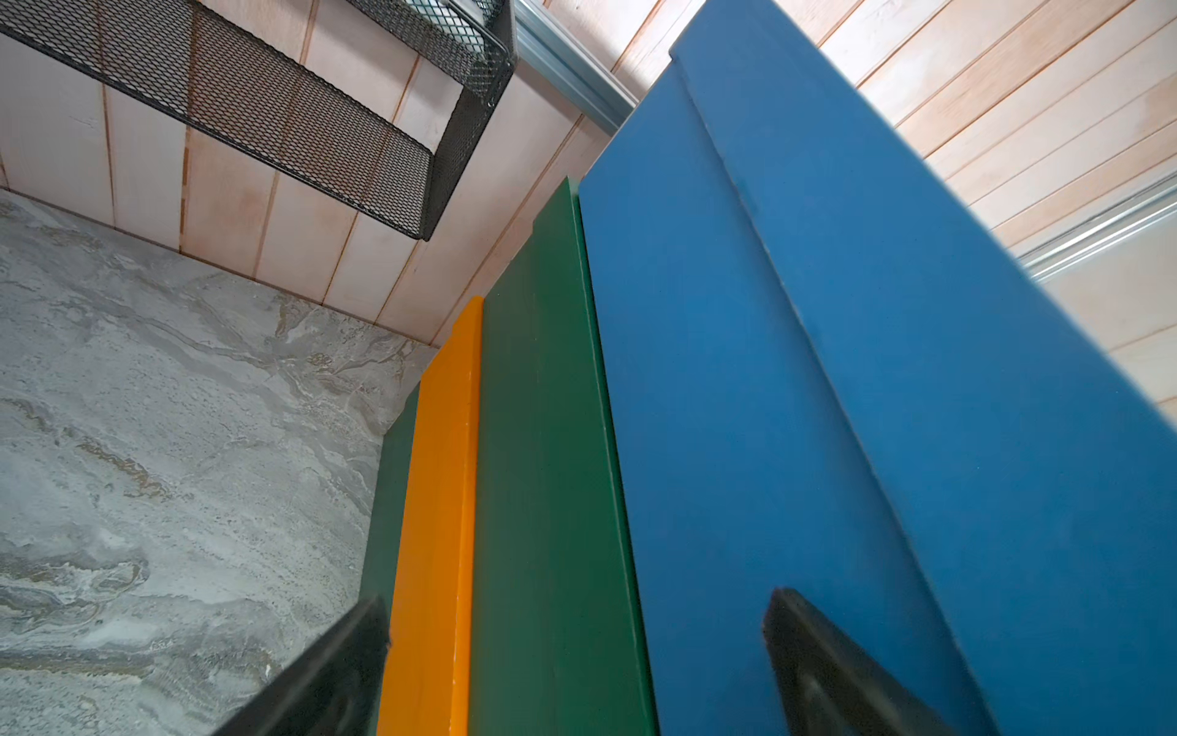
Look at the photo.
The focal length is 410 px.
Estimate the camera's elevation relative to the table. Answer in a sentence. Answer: The lens's height over the table is 0.462 m.
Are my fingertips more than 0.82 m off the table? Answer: no
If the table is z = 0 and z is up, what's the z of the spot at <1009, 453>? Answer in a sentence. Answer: Measured up from the table, the spot at <1009, 453> is at 0.457 m.
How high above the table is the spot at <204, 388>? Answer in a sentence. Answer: The spot at <204, 388> is 0.000 m above the table.
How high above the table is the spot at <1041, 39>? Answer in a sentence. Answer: Measured up from the table, the spot at <1041, 39> is at 0.635 m.
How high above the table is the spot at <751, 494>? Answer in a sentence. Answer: Relative to the table, the height of the spot at <751, 494> is 0.405 m.
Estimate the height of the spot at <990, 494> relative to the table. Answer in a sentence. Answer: The spot at <990, 494> is 0.451 m above the table.
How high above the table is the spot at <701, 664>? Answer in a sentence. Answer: The spot at <701, 664> is 0.377 m above the table.
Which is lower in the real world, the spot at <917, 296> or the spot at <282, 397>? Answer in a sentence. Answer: Of the spot at <917, 296> and the spot at <282, 397>, the spot at <282, 397> is lower.
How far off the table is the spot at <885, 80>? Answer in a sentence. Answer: Measured up from the table, the spot at <885, 80> is at 0.529 m.
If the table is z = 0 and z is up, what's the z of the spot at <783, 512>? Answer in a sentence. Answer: The spot at <783, 512> is 0.412 m above the table.
